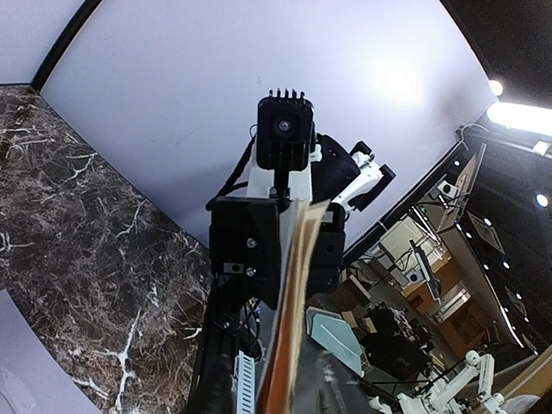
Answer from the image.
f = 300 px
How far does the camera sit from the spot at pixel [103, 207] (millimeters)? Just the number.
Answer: 527
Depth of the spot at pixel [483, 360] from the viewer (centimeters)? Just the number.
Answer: 73.0
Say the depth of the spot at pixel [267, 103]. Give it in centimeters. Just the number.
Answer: 17.7
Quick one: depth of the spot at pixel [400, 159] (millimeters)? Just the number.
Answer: 747
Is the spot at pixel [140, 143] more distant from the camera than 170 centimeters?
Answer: No
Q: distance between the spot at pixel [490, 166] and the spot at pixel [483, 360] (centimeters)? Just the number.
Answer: 371.3
